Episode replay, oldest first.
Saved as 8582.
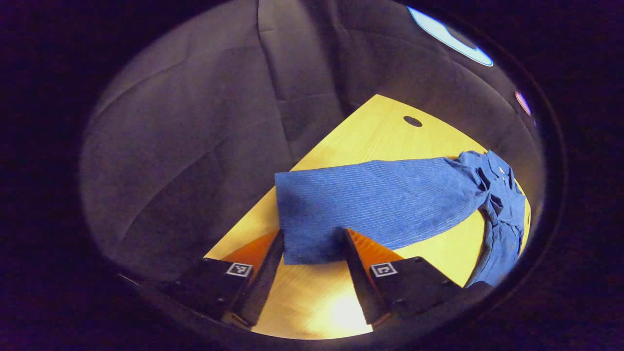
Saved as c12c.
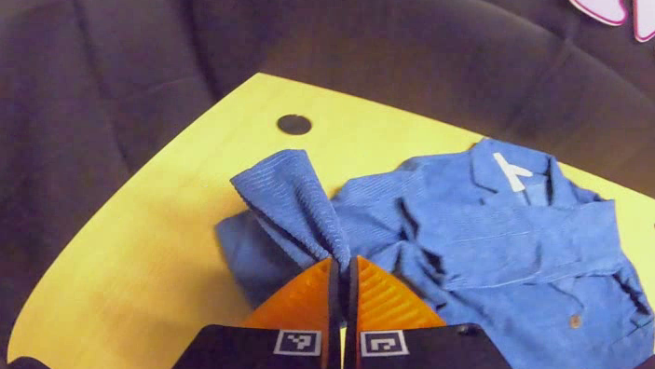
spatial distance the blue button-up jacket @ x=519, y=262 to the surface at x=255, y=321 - 29.5 centimetres
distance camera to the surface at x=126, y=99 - 51.2 centimetres
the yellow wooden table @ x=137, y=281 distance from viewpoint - 22.4 centimetres
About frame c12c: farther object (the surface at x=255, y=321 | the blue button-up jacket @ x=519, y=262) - the blue button-up jacket @ x=519, y=262
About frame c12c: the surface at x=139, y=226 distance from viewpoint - 26.6 centimetres
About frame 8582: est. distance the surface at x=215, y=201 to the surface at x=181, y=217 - 16.1 centimetres
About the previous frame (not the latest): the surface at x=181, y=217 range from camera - 39.6 centimetres
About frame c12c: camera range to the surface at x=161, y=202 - 29.3 centimetres
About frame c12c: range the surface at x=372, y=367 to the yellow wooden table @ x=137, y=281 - 25.2 centimetres
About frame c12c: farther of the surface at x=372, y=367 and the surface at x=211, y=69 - the surface at x=211, y=69
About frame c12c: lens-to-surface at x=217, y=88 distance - 61.9 centimetres
